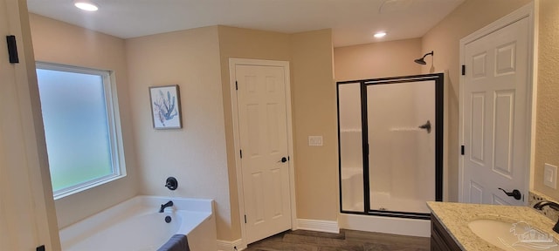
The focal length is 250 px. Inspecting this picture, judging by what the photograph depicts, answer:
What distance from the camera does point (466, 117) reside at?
6.88 feet

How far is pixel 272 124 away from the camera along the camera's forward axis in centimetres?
279

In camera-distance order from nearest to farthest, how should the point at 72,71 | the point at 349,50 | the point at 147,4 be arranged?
the point at 147,4 → the point at 72,71 → the point at 349,50

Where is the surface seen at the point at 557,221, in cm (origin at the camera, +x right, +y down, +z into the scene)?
(134, 46, 121)

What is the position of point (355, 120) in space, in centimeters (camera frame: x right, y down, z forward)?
(87, -6, 291)

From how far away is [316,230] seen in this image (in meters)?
2.95

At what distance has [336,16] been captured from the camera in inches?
92.8

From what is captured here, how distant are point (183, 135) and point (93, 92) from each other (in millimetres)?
977

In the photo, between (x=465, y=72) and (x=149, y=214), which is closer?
(x=465, y=72)

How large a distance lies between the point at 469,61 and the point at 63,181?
3598 mm

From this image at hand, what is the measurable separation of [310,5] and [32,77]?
183cm

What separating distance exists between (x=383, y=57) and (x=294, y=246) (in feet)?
8.89

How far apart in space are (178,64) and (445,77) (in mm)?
2694

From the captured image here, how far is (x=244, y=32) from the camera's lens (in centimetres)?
257

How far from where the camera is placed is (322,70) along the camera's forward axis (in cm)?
277

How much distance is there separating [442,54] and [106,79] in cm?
350

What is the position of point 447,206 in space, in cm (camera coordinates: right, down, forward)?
(101, 49, 152)

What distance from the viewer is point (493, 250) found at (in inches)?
42.4

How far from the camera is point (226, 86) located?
253 centimetres

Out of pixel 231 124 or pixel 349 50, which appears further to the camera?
pixel 349 50

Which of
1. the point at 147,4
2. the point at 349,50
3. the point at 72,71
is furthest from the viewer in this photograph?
the point at 349,50

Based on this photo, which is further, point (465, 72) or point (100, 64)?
point (100, 64)

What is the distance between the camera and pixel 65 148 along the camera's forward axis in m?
2.26
